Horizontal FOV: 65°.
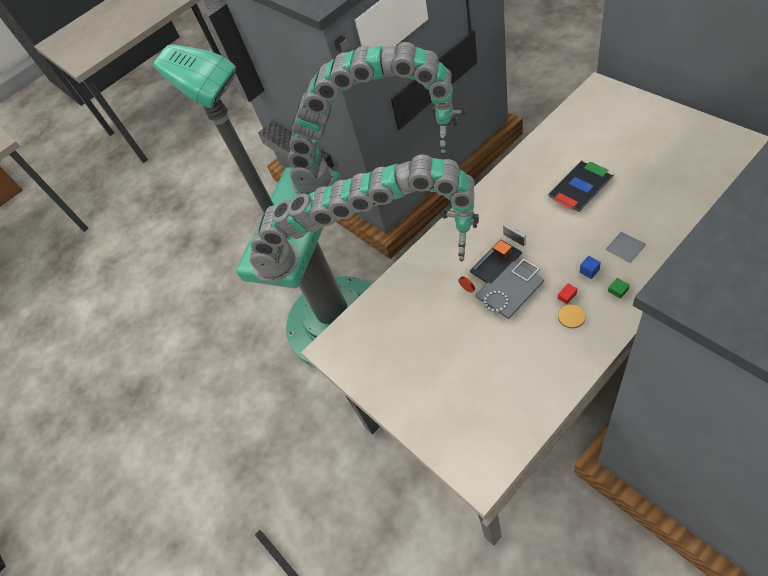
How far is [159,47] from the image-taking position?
195.57 inches

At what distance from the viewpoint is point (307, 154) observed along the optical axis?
2.33m

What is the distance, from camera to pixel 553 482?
2.50 meters

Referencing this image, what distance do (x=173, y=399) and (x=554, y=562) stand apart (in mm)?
1966

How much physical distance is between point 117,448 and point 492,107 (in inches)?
105.45

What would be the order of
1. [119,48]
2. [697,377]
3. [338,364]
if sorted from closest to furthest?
[697,377]
[338,364]
[119,48]

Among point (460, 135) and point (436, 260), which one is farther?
point (460, 135)

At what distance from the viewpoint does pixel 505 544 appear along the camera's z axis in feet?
7.91

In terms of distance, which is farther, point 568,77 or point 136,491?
point 568,77

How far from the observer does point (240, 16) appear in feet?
8.82

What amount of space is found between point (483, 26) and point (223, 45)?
1249 mm

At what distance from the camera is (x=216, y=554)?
8.575 feet

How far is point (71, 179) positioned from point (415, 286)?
3192 millimetres

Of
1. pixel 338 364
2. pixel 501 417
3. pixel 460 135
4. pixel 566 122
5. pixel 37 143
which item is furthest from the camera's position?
pixel 37 143

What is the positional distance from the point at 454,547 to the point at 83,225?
305.0cm

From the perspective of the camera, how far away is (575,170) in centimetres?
237.7

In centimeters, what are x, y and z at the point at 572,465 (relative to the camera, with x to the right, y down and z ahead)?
(79.3, 74.6, 252.7)

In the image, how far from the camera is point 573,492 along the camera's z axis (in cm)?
246.7

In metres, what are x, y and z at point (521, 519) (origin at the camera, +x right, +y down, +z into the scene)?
(0.560, 0.944, 2.450)

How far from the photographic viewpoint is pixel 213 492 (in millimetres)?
2773

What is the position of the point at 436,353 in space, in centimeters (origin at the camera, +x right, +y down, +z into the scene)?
(18.0, 22.5, 206.6)

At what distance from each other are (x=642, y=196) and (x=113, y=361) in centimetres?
277.4

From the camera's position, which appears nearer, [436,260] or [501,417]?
[501,417]
